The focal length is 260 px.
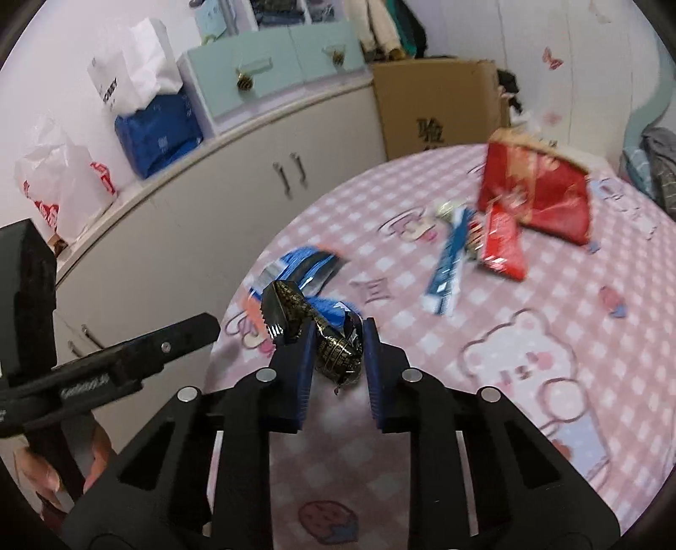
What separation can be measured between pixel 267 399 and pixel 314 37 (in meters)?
1.07

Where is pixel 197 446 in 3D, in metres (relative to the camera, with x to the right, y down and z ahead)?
(-0.040, 0.052, 0.052)

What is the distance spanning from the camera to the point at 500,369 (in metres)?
0.12

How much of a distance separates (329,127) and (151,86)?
1.925 ft

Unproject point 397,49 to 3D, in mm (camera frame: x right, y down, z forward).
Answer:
(253, -922, 845)

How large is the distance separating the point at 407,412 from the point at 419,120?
1.01 metres

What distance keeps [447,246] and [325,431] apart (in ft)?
0.47

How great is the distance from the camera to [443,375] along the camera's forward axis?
12.6cm

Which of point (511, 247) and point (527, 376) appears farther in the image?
point (511, 247)

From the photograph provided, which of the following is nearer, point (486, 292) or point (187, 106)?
point (486, 292)

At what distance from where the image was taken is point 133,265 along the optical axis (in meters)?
0.47

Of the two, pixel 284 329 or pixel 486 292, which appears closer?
pixel 284 329

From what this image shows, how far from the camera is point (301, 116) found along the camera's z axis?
708 mm

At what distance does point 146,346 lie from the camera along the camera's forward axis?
0.316 feet

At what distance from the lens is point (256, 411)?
6.1 centimetres

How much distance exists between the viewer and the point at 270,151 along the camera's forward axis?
2.216 ft

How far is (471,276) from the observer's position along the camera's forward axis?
17.0 cm
